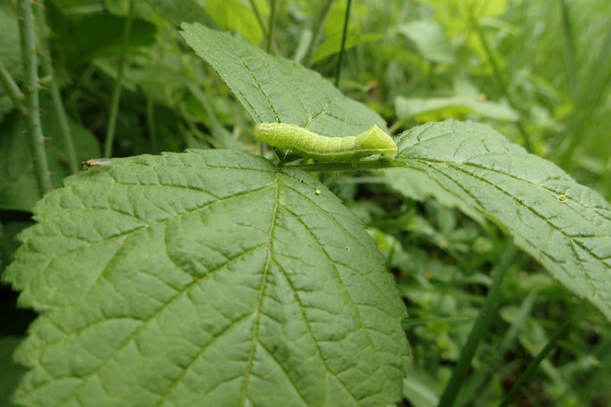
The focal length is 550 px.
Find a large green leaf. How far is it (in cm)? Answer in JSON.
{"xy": [279, 87], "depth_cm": 13.1}
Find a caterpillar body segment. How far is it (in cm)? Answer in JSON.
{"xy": [326, 143], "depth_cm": 12.3}
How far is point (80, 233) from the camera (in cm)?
10.0
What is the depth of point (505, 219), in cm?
10.5
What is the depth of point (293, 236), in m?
0.105
